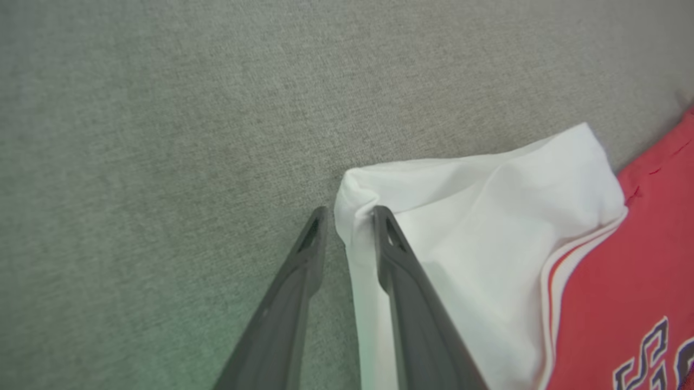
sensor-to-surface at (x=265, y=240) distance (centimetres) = 11
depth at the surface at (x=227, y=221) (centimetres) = 10
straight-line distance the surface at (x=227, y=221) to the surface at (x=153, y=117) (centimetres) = 5
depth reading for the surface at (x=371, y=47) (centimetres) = 15
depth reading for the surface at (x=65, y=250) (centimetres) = 9
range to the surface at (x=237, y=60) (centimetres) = 12
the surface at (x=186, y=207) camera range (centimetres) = 10
